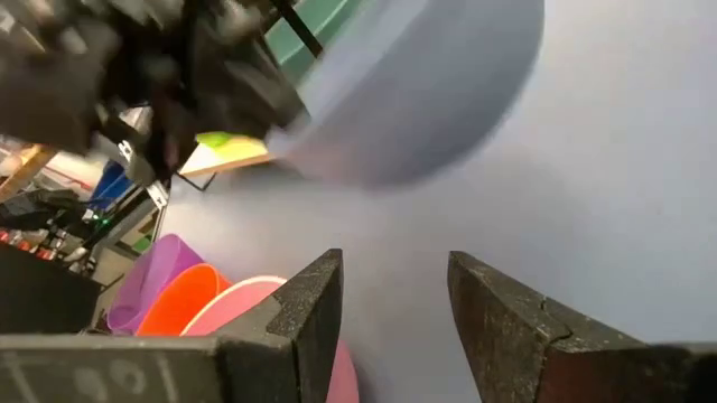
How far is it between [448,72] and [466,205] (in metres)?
0.150

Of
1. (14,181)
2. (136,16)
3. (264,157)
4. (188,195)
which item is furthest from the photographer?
(14,181)

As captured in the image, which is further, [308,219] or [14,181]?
[14,181]

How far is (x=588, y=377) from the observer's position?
1.92 inches

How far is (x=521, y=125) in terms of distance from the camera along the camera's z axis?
0.270m

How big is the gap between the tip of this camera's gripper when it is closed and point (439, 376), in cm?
12.7

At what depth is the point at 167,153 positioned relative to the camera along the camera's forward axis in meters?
0.236

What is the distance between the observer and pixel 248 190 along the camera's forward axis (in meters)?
0.489

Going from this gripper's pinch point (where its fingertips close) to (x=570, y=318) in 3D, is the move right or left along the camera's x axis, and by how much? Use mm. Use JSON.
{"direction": "right", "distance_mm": 27}

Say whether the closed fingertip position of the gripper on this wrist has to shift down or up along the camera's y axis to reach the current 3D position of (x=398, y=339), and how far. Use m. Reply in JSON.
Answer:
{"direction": "down", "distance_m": 0.069}

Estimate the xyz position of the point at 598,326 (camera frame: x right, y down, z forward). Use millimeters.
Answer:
(40, 21, 61)

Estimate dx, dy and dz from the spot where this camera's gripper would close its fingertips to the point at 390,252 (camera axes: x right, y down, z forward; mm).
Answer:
(11, 18, 168)

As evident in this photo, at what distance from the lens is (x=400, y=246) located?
0.274 metres

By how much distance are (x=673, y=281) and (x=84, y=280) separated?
3.949m

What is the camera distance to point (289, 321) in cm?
6.5

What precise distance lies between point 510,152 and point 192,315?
1.170 feet

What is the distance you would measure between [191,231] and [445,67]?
0.497 meters

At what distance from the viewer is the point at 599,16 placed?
286 millimetres

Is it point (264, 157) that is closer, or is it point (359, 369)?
point (359, 369)

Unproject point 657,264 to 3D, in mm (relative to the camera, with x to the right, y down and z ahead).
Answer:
(142, 29, 172)

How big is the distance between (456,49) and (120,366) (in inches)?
4.84

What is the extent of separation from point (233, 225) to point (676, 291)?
1.392ft

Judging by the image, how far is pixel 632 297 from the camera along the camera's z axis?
0.171m

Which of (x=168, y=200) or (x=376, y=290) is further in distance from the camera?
(x=168, y=200)

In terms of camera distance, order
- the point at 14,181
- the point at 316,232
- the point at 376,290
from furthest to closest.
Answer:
the point at 14,181
the point at 316,232
the point at 376,290

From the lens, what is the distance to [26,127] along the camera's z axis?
15.9 centimetres

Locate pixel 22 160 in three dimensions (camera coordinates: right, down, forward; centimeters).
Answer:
(-186.9, -24.0, 195.2)
